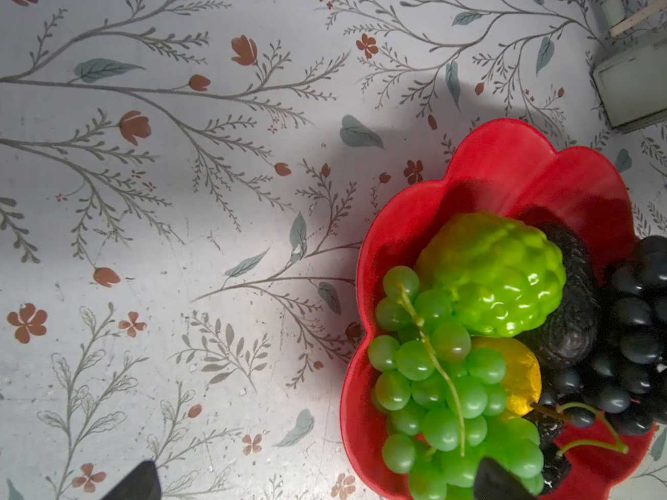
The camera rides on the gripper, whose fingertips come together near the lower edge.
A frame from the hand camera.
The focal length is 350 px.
How far does the arm still need to advance before the fingertips are even with the red bowl at (510, 176)? I need it in millimetres.
=> 165 millimetres in the pointing direction.
Say whether I should move up or down, in my camera's view, to point at the red bowl at (510, 176).
=> Shift up.
Would lining up on the red bowl at (510, 176) mean heading right? Answer yes or no.
=> yes
